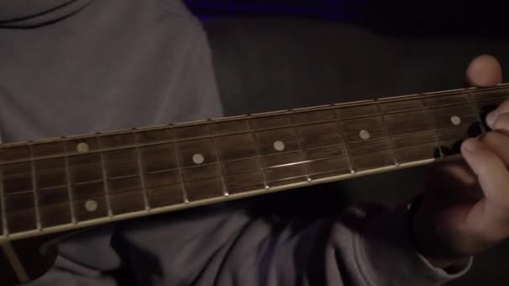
depth from camera for the metal fret wire located at (x=34, y=191)
Measure in mm.

~336mm

is the spot at (x=28, y=193) further away than 480mm from cam
Yes or no?

no

How far from the metal fret wire located at (x=34, y=191) is the spot at (x=36, y=9) (mm)?

~145mm

Could you estimate how far the spot at (x=36, y=9) is from the camera (mm)?

~415mm

Guess how far the spot at (x=192, y=79) is from the lens. Measure in mm.

~485mm

Work out how far the spot at (x=192, y=79) is from the spot at (x=28, y=193). Measure in mm.

~186mm

Tell me the distance between the camera and the spot at (x=41, y=103). Measure in mm.

~425mm

